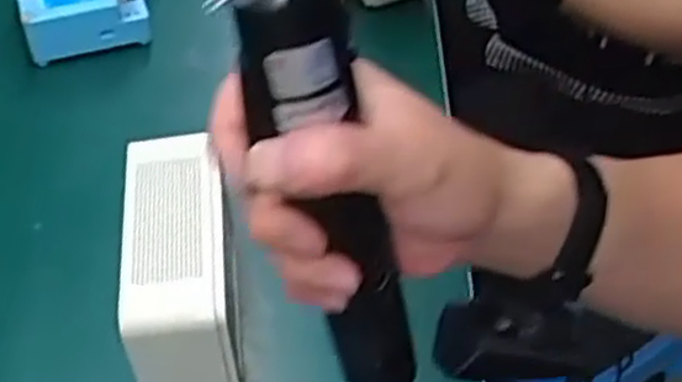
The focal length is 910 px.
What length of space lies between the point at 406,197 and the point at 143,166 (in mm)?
241

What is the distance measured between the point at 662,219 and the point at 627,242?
0.026 m

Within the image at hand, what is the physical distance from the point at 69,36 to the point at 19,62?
0.045m

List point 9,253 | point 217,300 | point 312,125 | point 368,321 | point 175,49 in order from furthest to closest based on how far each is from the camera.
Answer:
point 175,49 → point 9,253 → point 217,300 → point 368,321 → point 312,125

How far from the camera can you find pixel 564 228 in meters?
0.379

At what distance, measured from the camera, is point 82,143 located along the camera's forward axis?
67.6 cm

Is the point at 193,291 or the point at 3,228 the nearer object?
the point at 193,291

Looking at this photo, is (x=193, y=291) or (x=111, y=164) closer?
(x=193, y=291)

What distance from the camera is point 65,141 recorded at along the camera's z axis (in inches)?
26.36

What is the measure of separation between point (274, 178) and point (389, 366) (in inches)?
4.90

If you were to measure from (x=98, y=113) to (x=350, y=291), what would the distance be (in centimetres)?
42.0

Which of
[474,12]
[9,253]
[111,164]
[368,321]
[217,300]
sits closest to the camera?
[368,321]

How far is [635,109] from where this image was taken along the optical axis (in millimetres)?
898

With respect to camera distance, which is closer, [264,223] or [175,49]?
[264,223]

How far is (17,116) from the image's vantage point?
0.660 m

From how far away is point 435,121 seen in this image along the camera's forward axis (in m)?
0.339

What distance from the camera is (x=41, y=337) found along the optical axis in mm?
567

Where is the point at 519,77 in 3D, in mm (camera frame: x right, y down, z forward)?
(184, -118, 934)

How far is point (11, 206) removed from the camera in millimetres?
618

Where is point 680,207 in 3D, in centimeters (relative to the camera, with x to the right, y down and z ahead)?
(16.4, 0.8, 44.1)

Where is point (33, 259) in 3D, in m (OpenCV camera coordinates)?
(-0.206, 0.046, 0.604)

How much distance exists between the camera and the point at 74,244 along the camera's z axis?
2.047 ft

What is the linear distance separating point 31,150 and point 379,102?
400 millimetres
